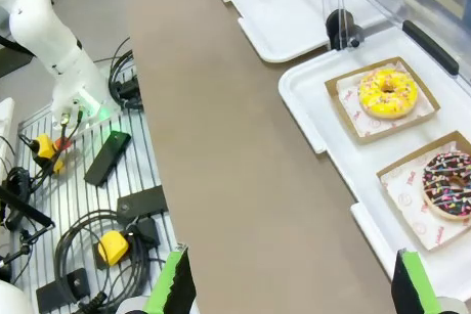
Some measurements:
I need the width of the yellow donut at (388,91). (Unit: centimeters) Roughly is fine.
9
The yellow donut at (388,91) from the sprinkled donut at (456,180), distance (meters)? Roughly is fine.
0.20
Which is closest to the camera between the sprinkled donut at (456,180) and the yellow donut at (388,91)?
sprinkled donut
